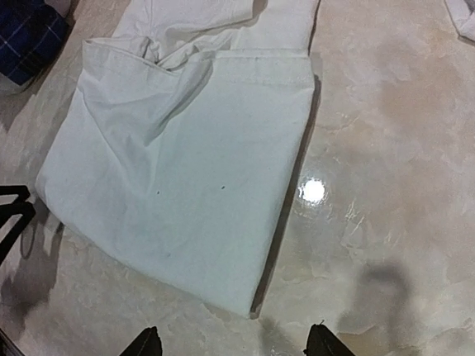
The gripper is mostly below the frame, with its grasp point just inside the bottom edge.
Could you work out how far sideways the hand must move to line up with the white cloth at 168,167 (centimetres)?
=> 5.2 left
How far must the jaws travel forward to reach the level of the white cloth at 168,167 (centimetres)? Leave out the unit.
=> 15.5
